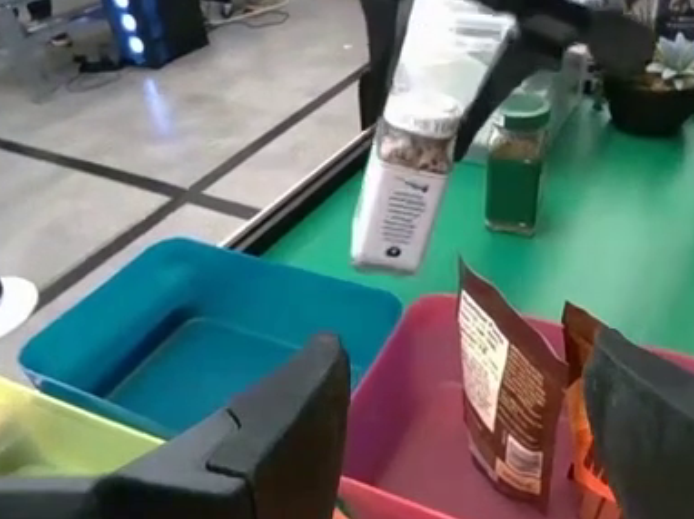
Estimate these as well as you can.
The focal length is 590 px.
Prompt: how far to strafe and how far to raise or lower to aim at the white-capped jar at 415,144
I need it in meters. Number only. Use signs: + is right and down.
Response: (-0.009, -0.006)

Prompt: how far is the white-capped jar at 415,144 in front of gripper along the direction its pointing
I need it in meters. Number only.
Response: 0.221

